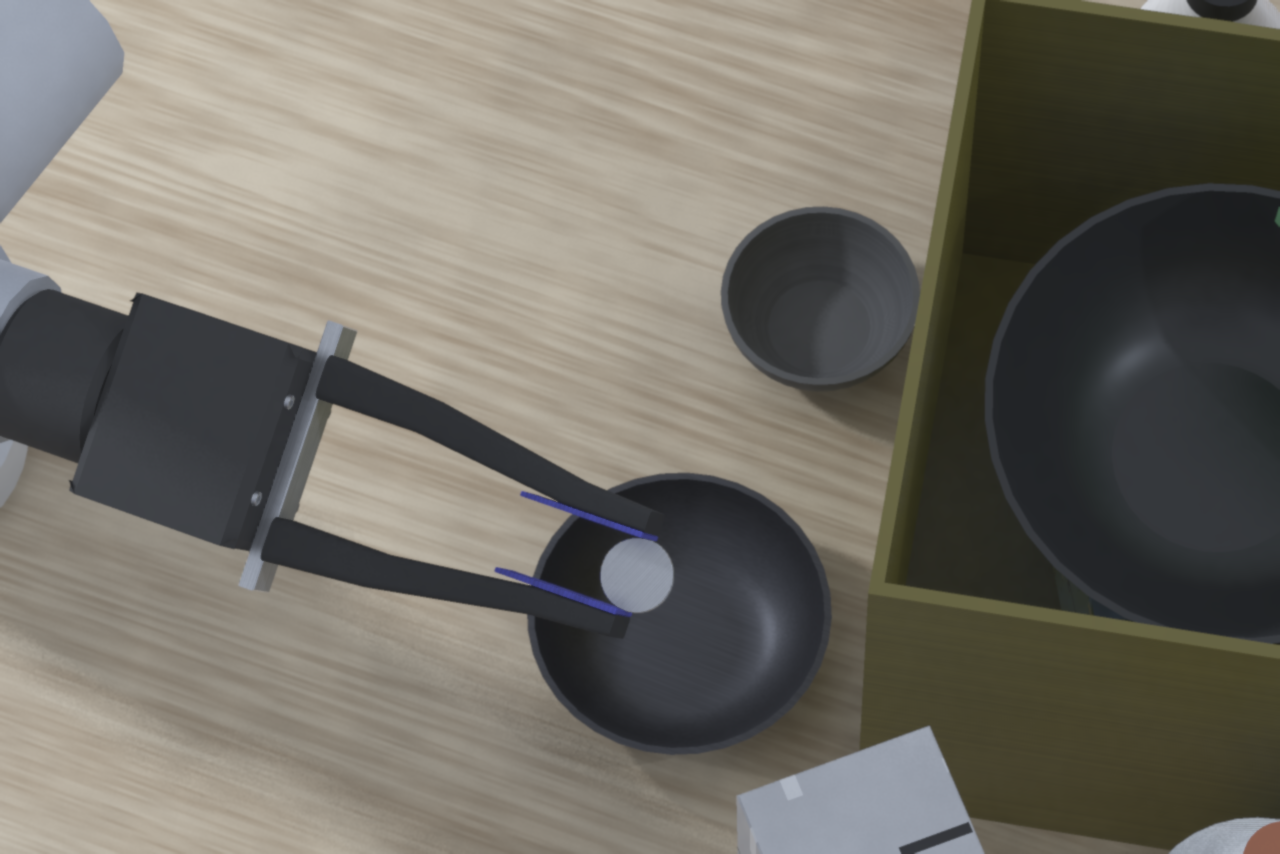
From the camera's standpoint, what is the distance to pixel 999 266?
1847 mm

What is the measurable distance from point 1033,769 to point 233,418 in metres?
0.417

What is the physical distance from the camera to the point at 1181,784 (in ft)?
5.468

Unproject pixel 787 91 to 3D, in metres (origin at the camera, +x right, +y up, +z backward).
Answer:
(0.065, 0.149, -1.890)

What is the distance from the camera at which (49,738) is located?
5.809 feet

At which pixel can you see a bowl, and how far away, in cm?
[820,298], 184.2 cm

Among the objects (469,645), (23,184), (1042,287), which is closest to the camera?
(23,184)

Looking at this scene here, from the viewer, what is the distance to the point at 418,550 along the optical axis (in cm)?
180.2

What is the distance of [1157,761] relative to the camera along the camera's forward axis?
1649 mm

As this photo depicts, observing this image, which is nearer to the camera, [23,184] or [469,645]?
[23,184]

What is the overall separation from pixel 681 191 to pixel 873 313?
0.105 metres

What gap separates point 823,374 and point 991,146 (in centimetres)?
13.2

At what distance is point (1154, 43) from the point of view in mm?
1661

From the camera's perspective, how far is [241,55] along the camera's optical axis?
1.905 m

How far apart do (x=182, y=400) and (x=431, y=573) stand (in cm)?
10.2

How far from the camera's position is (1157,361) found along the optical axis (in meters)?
1.699

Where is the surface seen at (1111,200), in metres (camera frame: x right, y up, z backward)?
(0.197, 0.095, -1.783)

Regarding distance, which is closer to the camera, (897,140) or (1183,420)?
(1183,420)
